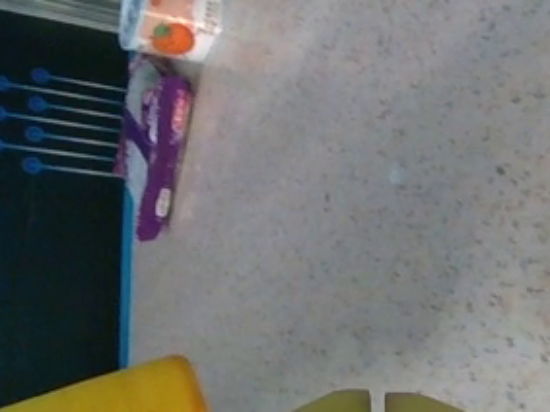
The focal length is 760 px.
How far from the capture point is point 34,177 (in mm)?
826

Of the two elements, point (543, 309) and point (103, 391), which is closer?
point (103, 391)

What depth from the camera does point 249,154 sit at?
1.655ft

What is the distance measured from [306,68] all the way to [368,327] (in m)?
0.165

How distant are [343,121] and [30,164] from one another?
52.7cm

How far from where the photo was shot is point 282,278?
43.4 cm

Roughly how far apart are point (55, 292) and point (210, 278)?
30.1 centimetres

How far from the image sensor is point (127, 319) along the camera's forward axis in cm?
78.6

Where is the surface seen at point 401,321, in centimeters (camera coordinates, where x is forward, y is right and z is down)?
(32.0, 5.4, 4.8)

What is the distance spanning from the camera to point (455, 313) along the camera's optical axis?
286 mm

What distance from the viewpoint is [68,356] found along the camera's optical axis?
30.45 inches

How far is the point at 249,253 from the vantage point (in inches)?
19.08

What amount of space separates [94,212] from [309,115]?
0.465 meters

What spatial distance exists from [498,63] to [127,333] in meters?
0.582

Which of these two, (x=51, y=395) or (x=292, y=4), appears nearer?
(x=51, y=395)

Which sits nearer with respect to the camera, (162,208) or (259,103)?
(259,103)

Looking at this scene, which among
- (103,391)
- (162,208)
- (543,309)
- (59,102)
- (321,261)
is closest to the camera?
(103,391)

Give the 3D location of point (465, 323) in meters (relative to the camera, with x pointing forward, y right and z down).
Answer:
(0.280, 0.071, 0.044)

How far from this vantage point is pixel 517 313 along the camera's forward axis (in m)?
0.255

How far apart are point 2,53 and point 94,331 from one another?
321mm

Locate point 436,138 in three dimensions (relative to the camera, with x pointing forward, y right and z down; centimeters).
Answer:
(30.9, 6.7, -2.8)

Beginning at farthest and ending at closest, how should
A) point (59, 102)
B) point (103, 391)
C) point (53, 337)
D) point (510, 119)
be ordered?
point (59, 102) → point (53, 337) → point (510, 119) → point (103, 391)

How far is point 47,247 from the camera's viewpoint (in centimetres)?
80.4
